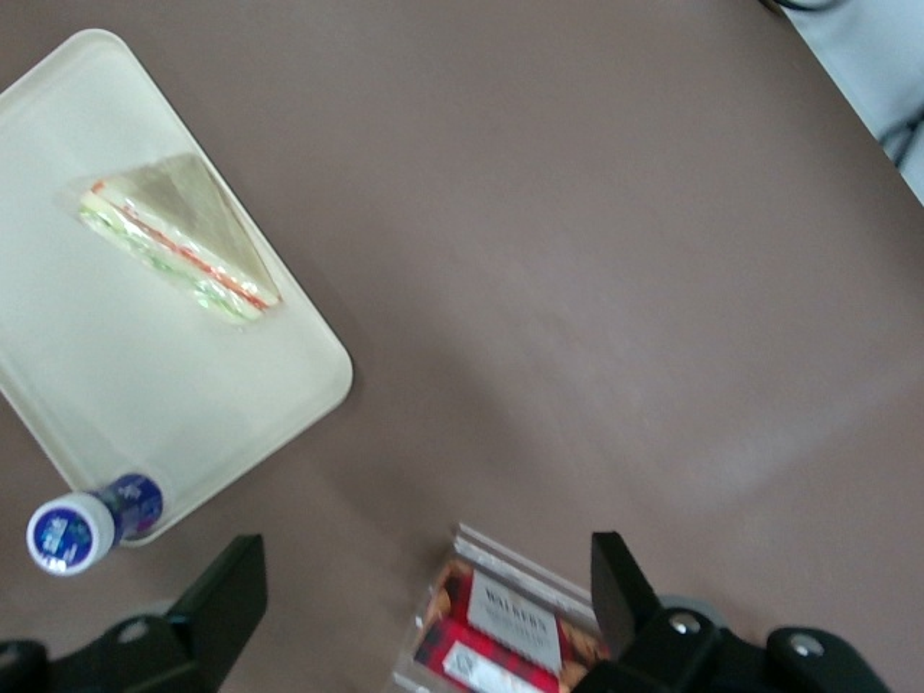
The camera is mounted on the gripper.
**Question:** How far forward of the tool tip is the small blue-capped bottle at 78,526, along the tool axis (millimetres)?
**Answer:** 232 millimetres.

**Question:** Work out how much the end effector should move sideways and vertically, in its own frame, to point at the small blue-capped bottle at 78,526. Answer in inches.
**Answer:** Left: 10.8 inches / down: 4.2 inches.

